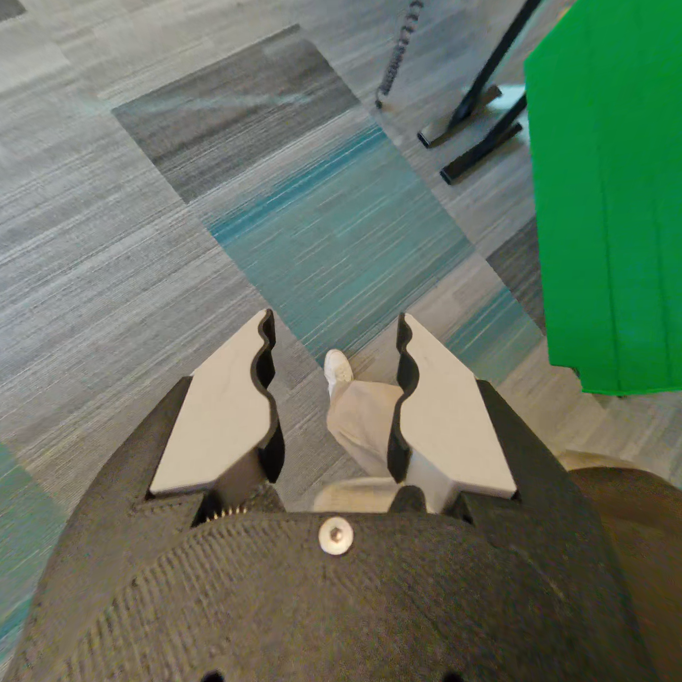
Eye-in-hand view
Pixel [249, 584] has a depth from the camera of 4.5 cm.
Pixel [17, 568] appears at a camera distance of 86.3 cm.
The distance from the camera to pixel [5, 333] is 93.6 cm.
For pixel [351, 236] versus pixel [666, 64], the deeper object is pixel [351, 236].
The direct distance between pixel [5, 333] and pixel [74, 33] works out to 118.1 cm.
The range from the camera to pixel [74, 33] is 110.8 cm.
